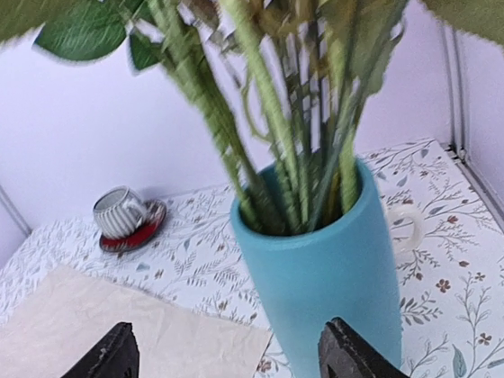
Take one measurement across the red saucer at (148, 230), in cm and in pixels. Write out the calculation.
Real span ≈ 14.8 cm
Opposite edges: (107, 251), (166, 206)
Span in the image = √((166 − 107)² + (251 − 206)²) = 74 px
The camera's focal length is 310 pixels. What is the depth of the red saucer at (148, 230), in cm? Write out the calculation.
Depth = focal length × real span / span in the image = 310 × 14.8 / 74 = 62.0 cm
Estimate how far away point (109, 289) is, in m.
0.464
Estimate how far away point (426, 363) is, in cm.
20.2
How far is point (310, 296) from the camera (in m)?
0.122
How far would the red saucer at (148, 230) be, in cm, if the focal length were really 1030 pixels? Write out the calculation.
Depth = focal length × real span / span in the image = 1030 × 14.8 / 74 = 206.0 cm
